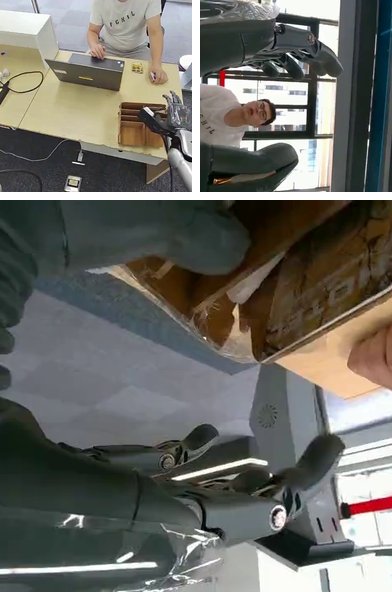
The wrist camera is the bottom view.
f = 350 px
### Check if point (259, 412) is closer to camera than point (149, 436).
yes

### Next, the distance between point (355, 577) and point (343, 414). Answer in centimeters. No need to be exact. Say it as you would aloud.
one hundred seventy-three centimetres

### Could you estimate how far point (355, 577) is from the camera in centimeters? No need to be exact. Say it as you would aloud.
three hundred twenty-one centimetres

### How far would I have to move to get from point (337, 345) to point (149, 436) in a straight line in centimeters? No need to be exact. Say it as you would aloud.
two hundred seventy-four centimetres

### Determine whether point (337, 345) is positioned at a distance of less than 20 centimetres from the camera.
no

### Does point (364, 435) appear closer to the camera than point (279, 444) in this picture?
no

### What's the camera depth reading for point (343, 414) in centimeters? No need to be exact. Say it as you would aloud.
two hundred seventy-two centimetres

